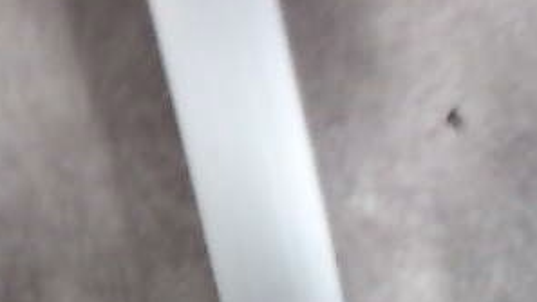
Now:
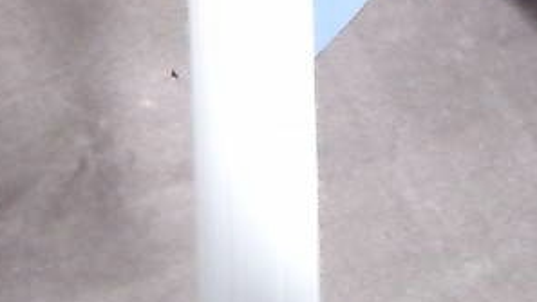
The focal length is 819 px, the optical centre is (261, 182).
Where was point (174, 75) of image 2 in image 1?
[449, 117]
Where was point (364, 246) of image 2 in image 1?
out of view
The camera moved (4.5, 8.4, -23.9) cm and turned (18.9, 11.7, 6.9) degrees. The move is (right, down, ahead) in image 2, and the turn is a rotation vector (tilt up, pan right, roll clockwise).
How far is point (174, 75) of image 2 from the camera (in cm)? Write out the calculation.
In image 1: (449, 117)
Lens distortion: small
With the camera's turn undone = (449, 117) rotated by (-18.9, -11.7, -6.9) degrees = (287, 378)
Parallax in y = 378 - 75 = 303 px
Pixels from centre = 378 - 182 = 196 px
Depth = (focal length * move down - pixels from centre * move ahead) / parallax = (819 * 8.4 - 196 * (-23.9)) / 303 = (6879.6 - (-4684.4)) / 303 = 11564 / 303 = 38.2 cm
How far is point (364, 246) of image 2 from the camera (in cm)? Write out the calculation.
In image 1: out of view, so can't triangulate
Depth ≈ 37.0 cm
